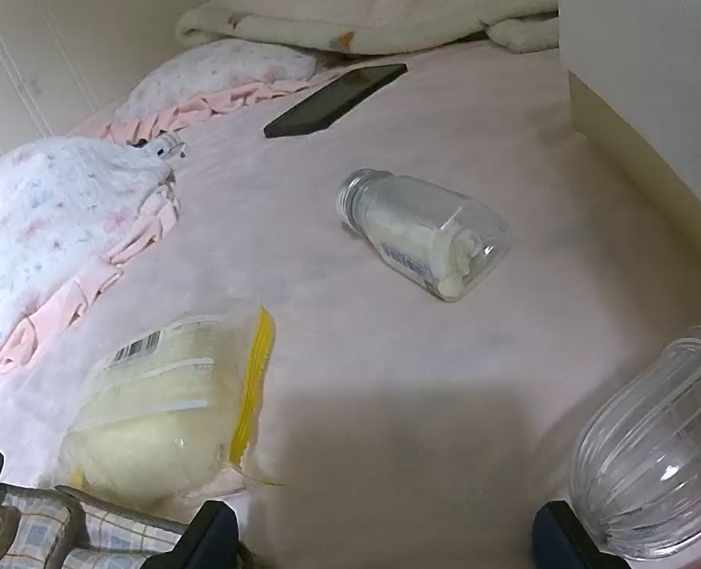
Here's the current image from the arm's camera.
Prompt: what is the distance from camera to pixel (30, 140) minus the distance to pixel (329, 196)
Round it. Tell me briefly.
Response: Estimated 34 centimetres.

Prompt: Quick one: depth of pixel (142, 544)? Round it. Answer in a sentence.
Response: That's 11 centimetres.

Prompt: distance camera pixel (214, 516)
Round it. Tell me briefly.
Response: Somewhere near 9 centimetres.

Prompt: How far into the scene is pixel (121, 223), counting from the camera? Round it. Tell me briefly.
Response: Maybe 36 centimetres.

Prompt: How far off is pixel (260, 142) from whoever took this picture? Round it. Answer in a sentence.
Response: It's 45 centimetres away.

Prompt: Checking: how far is pixel (329, 196) from pixel (260, 142)? Round it. Answer in a sentence.
Response: I'd say 20 centimetres.

